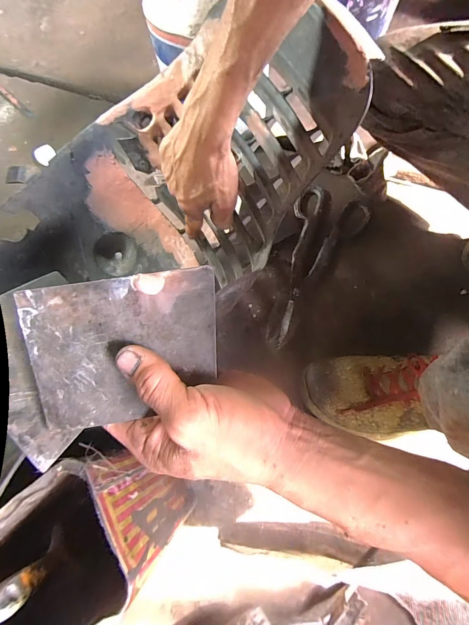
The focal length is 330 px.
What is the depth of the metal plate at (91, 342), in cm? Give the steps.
Edges: (29, 363), (216, 337)
Real size ≈ 11.7 cm
Size in the image = √((216 − 29)² + (363 − 337)²) = 189 px
Depth = focal length × real size ÷ size in the image = 330 × 11.7 ÷ 189 = 20.4 cm
